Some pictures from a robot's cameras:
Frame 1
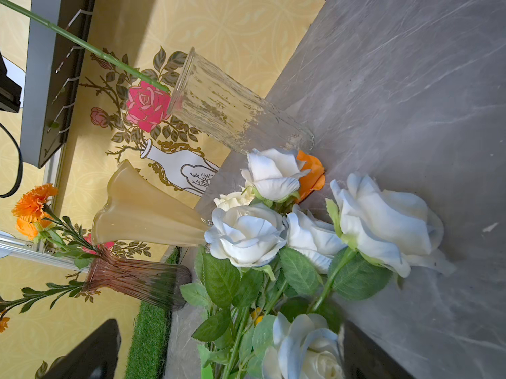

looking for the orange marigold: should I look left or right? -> Left.
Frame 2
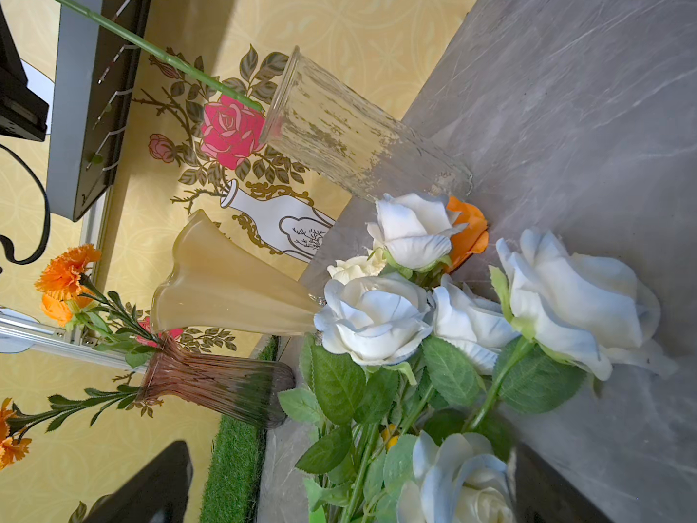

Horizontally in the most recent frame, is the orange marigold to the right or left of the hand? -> Left.
